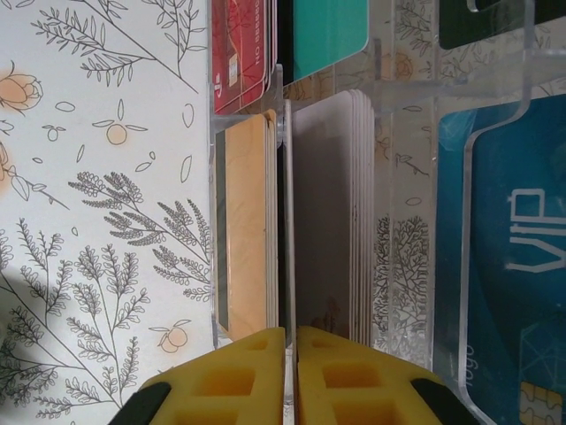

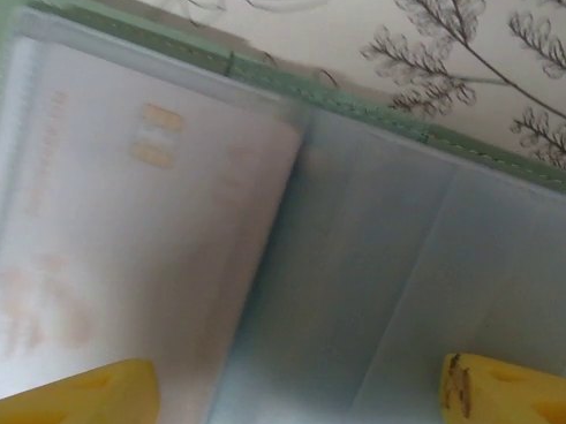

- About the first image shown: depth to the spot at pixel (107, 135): 157 mm
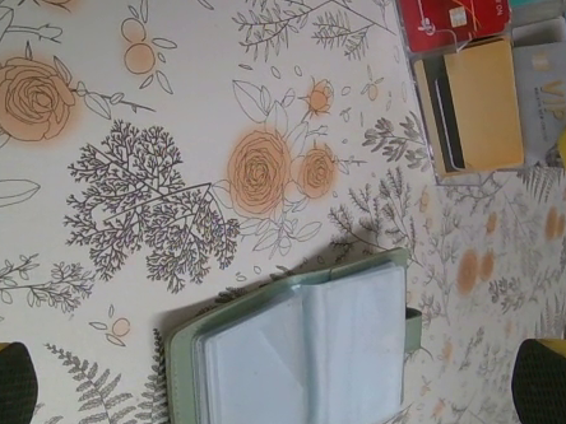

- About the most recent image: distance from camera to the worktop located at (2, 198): 153 mm
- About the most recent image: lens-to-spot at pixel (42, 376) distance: 171 mm
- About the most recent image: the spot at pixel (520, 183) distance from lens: 486 mm
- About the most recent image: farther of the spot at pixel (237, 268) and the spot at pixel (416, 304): the spot at pixel (416, 304)
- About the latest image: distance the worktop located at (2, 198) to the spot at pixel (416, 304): 288 mm
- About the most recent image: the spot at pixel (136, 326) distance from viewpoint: 196 mm
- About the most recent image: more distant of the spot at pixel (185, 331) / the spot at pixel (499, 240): the spot at pixel (499, 240)
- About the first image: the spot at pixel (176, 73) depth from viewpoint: 158 mm
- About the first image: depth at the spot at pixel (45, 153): 156 mm
